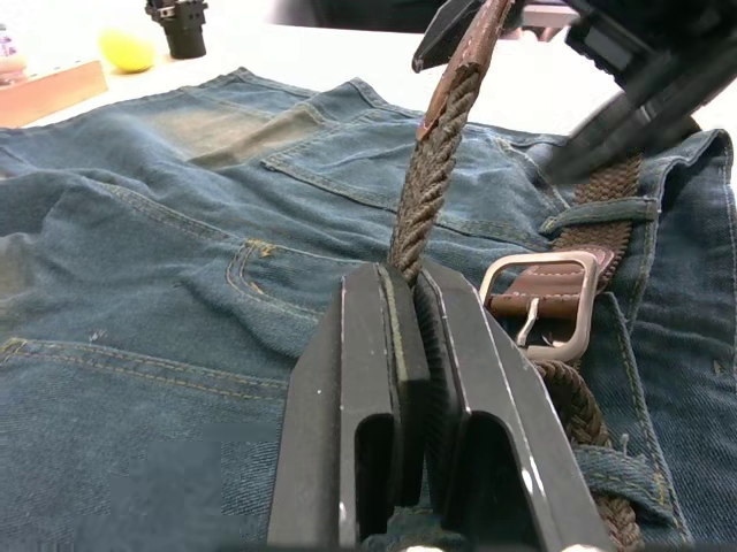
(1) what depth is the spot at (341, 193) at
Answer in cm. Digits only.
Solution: 29.5
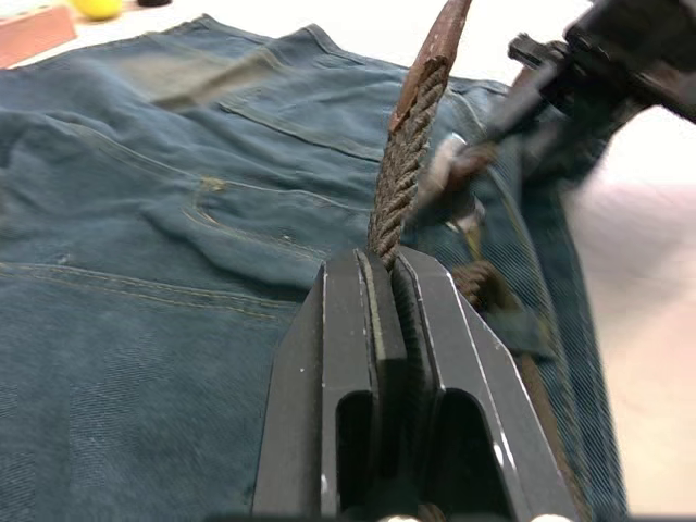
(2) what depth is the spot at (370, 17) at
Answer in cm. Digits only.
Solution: 54.4
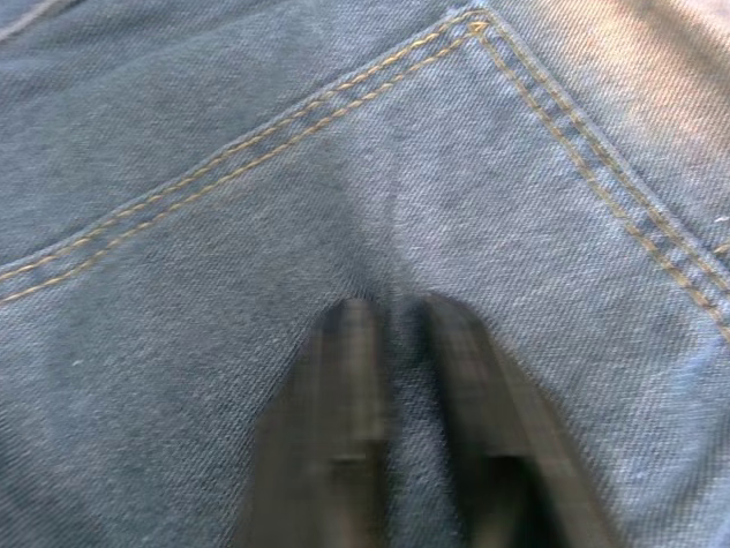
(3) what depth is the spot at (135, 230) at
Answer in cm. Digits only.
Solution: 10.9
